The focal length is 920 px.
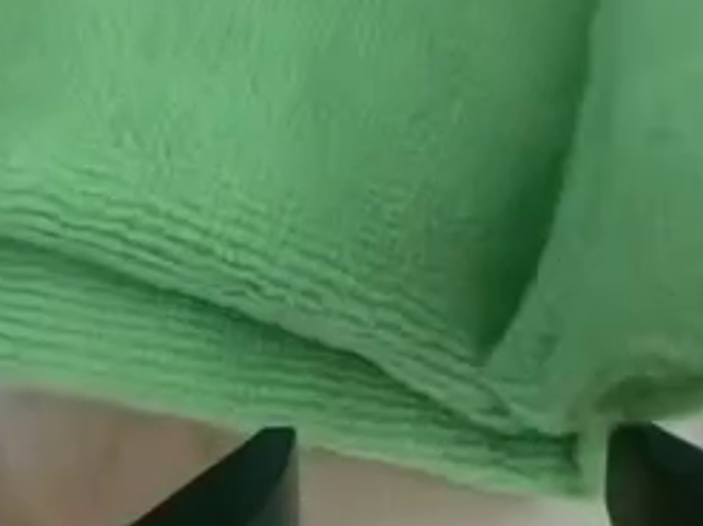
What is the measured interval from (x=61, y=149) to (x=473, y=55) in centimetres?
5.9

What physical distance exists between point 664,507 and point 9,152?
0.284 ft

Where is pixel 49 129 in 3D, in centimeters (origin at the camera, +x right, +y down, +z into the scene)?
(-3.8, -1.7, 11.8)

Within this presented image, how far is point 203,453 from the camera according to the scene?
5.11 inches

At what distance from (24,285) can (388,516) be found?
61mm

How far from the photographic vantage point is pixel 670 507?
0.09 metres

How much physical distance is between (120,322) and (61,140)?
0.081 ft

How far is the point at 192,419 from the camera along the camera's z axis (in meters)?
0.13

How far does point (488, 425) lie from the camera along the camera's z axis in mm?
130

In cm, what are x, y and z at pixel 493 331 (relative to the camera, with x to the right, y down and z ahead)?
(2.0, 0.9, 12.7)

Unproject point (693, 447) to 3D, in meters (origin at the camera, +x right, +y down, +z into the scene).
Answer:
(0.036, 0.019, 0.095)

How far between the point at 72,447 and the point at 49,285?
0.075ft

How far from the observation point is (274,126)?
0.417 ft

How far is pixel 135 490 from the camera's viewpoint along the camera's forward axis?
127 mm

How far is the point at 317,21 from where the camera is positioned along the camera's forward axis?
0.13 m

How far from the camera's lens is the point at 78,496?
0.12m

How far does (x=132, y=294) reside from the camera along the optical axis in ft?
0.40

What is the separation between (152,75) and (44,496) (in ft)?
0.19
